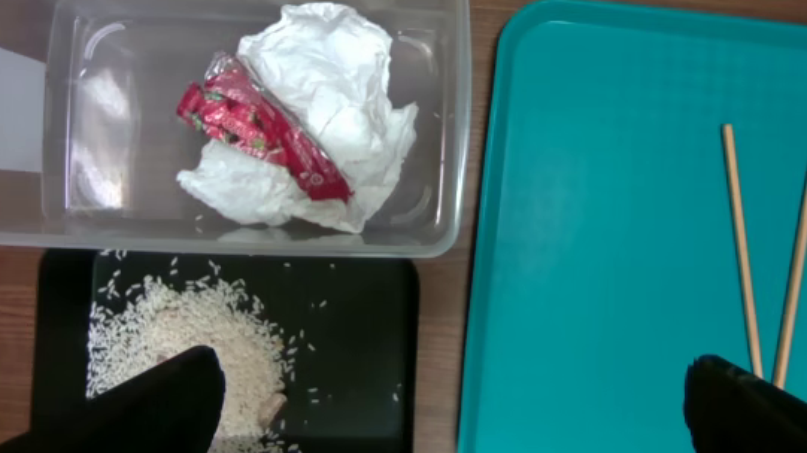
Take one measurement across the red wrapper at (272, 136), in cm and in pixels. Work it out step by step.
True size ≈ 12.9 cm
Endpoints: (204, 85), (350, 195)
Size in the image = √((350 - 204)² + (195 - 85)²) = 183 px
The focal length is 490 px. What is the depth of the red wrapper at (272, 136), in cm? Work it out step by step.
Distance = focal length × true size / size in the image = 490 × 12.9 / 183 = 34.5 cm
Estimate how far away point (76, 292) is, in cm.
36.4
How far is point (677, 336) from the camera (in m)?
0.394
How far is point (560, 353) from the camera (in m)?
0.391
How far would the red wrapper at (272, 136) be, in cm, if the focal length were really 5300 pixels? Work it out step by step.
Distance = focal length × true size / size in the image = 5300 × 12.9 / 183 = 373.6 cm
